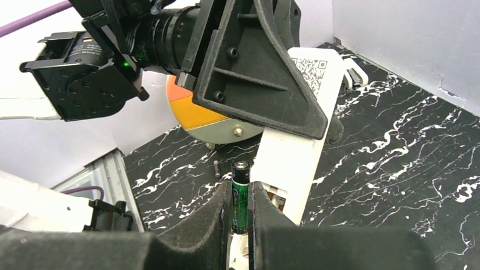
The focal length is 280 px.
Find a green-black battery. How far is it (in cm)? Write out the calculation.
Pixel: (240, 167)
Edge pixels: (237, 233), (241, 161)
Span in the image = √((241 - 237)² + (233 - 161)²) = 72 px
Real span ≈ 3.9 cm
Depth = focal length × real span / span in the image = 280 × 3.9 / 72 = 15.2 cm
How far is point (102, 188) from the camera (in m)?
0.672
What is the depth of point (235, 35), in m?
0.177
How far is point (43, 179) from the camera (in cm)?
68.9
